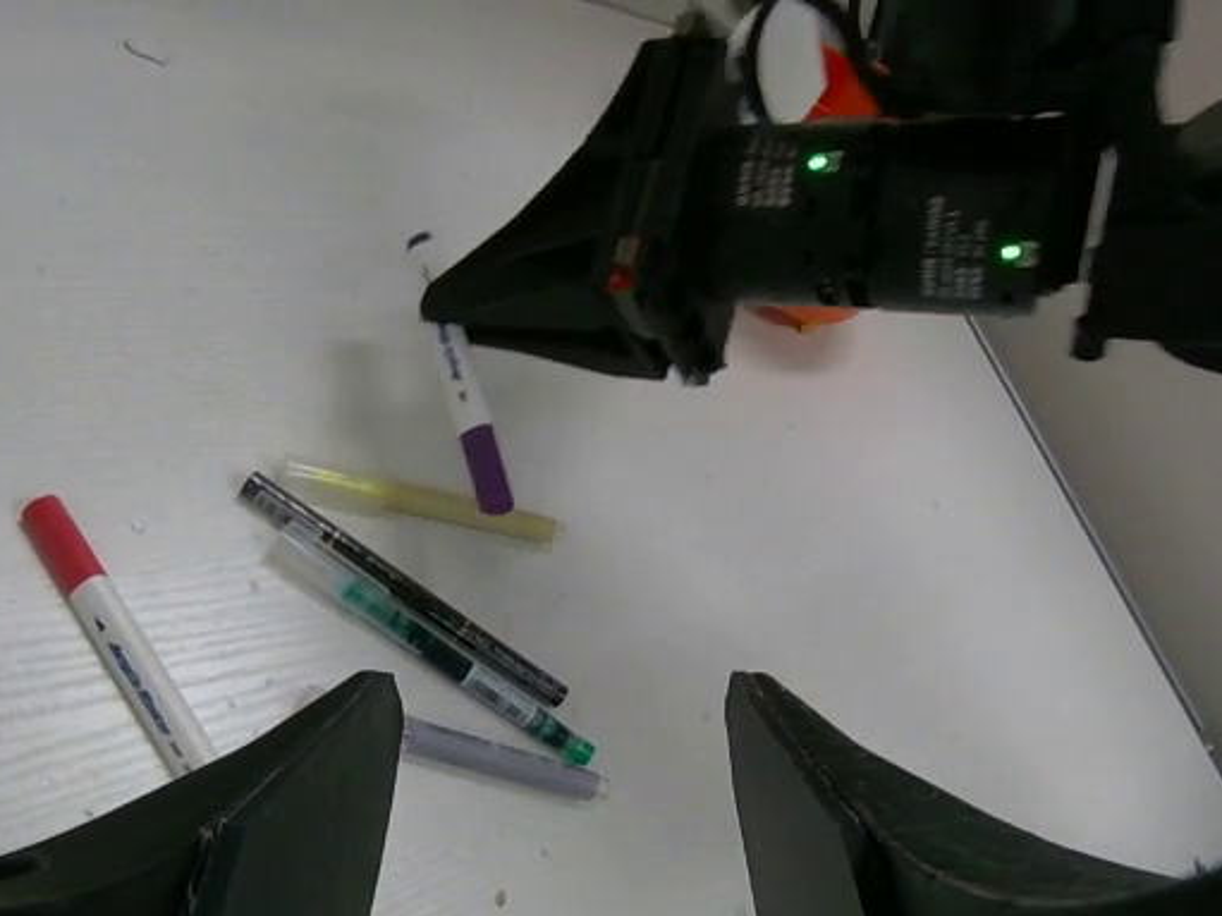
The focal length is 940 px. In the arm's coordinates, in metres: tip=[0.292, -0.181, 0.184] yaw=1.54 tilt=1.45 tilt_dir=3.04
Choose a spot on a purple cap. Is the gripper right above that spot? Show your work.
Purple cap: pixel (481, 453)
Spot straight below the gripper: (265, 901)
Error right in the image ≈ 0.037 m
Error up in the image ≈ 0.152 m
Image right, in the arm's axes = (cos(yaw), sin(yaw)) = (cos(1.54), sin(1.54)) = (0.031, 1.000)
Image up, in the arm's axes = (-sin(yaw), cos(yaw)) = (-1.000, 0.031)
Move = error right · image right + error up · image up = 0.037 · (0.031, 1.000) + 0.152 · (-1.000, 0.031) = (-0.151, 0.042) m
Target = tip + move = (0.292, -0.181) + (-0.151, 0.042) = (0.141, -0.139) m
Distance to move = √((-0.151)² + 0.042²) = 0.157 m
Lined up (within 0.02 m)? 0.157 ≥ 0.02, so no
